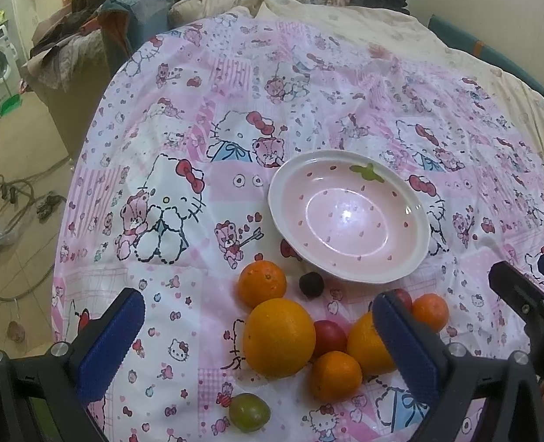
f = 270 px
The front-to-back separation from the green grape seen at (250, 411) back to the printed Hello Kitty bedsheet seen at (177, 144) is 15.7cm.
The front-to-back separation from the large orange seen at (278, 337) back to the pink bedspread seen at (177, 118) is 18.5cm.
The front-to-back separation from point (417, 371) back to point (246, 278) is 16.2cm.
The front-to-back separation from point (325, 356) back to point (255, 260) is 7.2cm.
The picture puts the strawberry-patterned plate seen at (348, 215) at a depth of 31.9cm.
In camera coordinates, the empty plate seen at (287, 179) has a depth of 32.0cm.
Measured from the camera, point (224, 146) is 34.2cm away.
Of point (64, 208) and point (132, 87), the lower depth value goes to point (132, 87).
